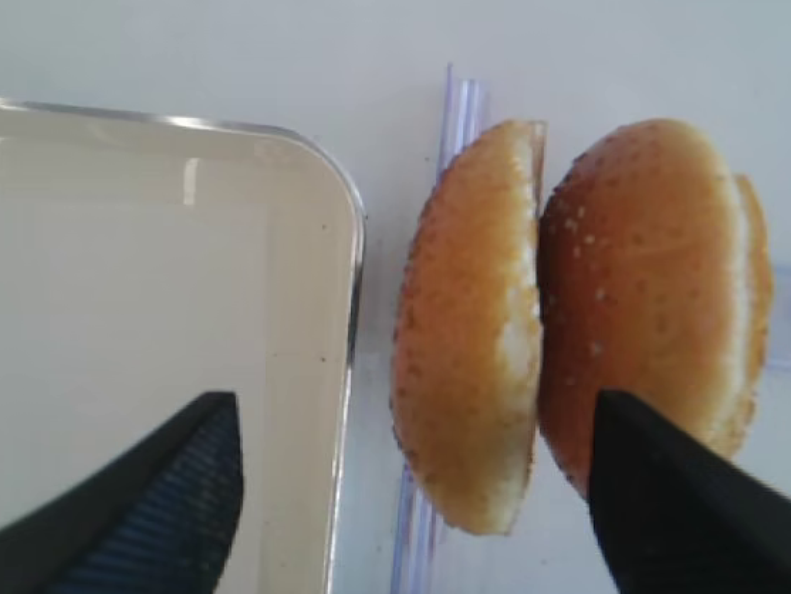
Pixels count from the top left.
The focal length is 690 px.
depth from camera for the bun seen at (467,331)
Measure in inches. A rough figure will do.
Around 5 inches.
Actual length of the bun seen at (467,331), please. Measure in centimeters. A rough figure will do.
Around 8 centimeters.
